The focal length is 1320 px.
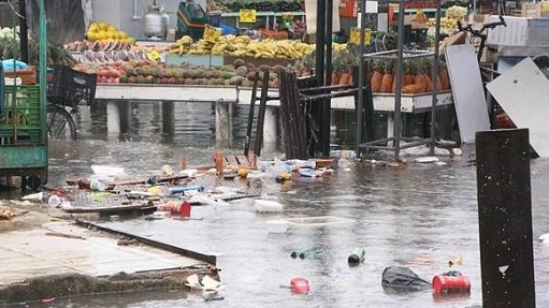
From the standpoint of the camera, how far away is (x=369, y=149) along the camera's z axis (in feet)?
55.7

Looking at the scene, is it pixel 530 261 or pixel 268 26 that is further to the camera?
pixel 268 26

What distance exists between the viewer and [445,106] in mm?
18656

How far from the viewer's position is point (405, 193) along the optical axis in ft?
44.2

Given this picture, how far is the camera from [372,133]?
16978mm

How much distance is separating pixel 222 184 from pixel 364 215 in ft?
7.34

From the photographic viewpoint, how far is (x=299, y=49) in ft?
73.4

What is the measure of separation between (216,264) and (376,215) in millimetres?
2877

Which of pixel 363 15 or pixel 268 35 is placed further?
pixel 268 35

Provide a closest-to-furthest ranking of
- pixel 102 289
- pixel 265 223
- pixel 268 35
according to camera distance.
pixel 102 289 → pixel 265 223 → pixel 268 35

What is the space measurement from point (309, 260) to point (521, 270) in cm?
397

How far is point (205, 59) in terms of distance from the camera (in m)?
22.6

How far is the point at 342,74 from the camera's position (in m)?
18.2

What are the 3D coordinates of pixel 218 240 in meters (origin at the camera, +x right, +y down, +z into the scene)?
(-0.45, 0.70, 10.58)

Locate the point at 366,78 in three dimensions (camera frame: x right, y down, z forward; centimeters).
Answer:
(119, -97, 1700)

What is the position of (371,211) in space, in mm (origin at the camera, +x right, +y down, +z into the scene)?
(894, 536, 12225)

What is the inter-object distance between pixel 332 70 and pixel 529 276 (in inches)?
477

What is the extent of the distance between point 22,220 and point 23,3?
7079 millimetres

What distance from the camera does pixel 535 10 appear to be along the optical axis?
22.8 meters

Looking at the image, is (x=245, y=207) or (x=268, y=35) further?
(x=268, y=35)

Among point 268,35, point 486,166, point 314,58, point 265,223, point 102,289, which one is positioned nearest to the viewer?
point 486,166

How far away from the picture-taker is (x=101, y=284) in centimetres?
861

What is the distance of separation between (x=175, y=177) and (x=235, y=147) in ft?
15.2
